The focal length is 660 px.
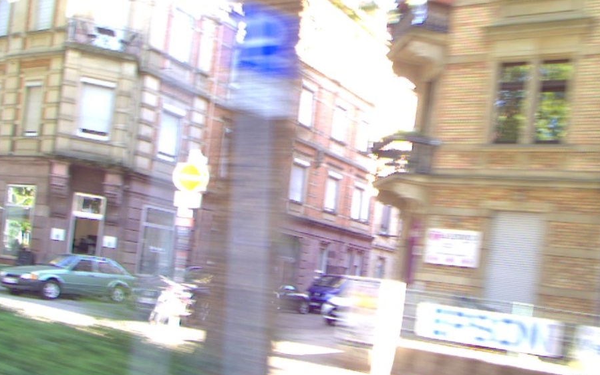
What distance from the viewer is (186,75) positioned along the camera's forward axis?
389 cm

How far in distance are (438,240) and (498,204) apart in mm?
1743

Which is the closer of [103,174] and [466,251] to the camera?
[466,251]

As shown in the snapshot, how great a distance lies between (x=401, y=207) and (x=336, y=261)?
67.0 feet

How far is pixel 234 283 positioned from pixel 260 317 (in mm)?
290

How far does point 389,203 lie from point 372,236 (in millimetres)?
23739

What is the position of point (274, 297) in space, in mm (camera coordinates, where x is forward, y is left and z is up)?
(4580, 174, -740)

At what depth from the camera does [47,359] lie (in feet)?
15.8

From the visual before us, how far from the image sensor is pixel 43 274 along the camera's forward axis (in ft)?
60.4

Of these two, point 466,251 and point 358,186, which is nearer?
point 466,251

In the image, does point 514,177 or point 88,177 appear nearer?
point 514,177

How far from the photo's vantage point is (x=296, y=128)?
15.7 feet

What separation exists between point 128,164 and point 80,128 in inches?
85.3

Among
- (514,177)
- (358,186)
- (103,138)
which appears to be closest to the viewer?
(514,177)

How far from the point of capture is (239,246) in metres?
4.56

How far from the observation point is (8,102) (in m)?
28.0

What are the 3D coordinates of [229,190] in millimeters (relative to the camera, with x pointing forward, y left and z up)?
(4648, 481, -31)

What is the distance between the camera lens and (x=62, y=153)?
24870 millimetres

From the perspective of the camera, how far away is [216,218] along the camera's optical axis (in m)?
4.71

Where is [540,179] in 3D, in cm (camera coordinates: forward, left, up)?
(1538, -567, 18)

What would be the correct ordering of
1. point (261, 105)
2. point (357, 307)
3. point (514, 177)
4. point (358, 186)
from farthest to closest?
point (358, 186), point (514, 177), point (357, 307), point (261, 105)

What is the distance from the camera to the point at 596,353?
27.9 feet

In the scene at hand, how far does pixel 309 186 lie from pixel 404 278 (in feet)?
59.6
